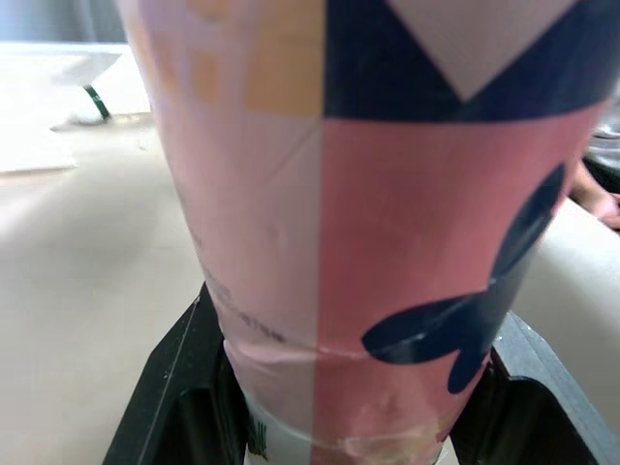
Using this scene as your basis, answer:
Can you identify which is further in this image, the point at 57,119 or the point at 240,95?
the point at 57,119

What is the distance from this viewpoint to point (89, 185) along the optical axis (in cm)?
19.2

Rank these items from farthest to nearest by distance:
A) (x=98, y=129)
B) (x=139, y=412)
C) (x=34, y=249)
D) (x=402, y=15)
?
1. (x=98, y=129)
2. (x=34, y=249)
3. (x=139, y=412)
4. (x=402, y=15)

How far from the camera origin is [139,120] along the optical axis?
0.884ft

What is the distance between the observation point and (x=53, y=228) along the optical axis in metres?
0.162

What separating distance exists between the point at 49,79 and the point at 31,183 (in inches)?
7.71

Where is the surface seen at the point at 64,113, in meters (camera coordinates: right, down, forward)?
(-0.175, -0.085, 0.270)

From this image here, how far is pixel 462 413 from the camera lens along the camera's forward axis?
2.65 inches

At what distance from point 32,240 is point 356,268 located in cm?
15.9

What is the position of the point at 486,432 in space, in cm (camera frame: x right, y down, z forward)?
(3.0, 3.4, 6.5)

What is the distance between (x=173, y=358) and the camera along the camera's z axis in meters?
0.062

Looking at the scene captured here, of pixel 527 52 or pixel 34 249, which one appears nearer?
pixel 527 52

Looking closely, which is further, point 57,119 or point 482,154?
point 57,119

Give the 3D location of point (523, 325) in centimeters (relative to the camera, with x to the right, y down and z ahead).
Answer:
(4.0, 1.7, 7.0)

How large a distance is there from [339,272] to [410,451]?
0.111ft

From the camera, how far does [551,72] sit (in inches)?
1.61

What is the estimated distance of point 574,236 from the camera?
6.71 inches

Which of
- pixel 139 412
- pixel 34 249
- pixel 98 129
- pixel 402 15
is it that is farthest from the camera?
pixel 98 129

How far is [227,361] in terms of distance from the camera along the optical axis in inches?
2.44

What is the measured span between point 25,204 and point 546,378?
0.209m

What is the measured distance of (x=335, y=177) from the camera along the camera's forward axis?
1.72 inches

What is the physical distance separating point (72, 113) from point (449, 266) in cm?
30.4

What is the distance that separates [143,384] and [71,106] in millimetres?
288
